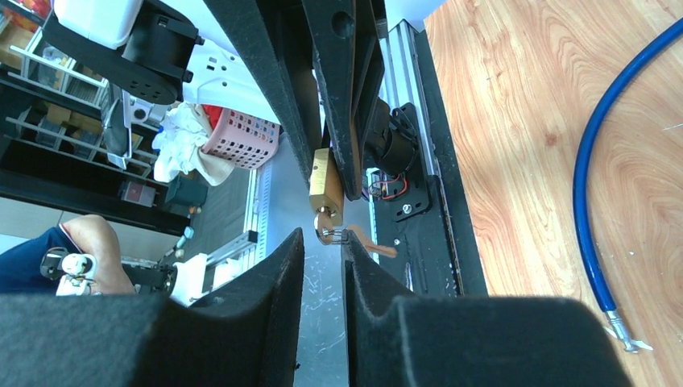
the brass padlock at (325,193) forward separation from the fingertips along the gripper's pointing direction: 1.3 centimetres
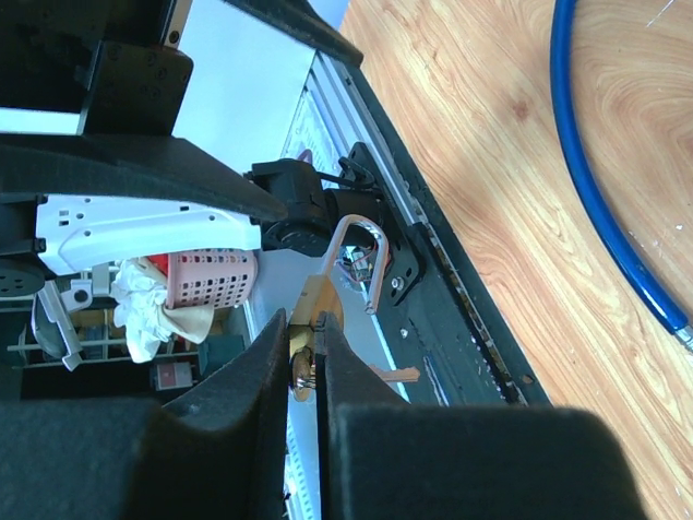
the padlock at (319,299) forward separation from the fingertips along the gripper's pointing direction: 0.8 centimetres
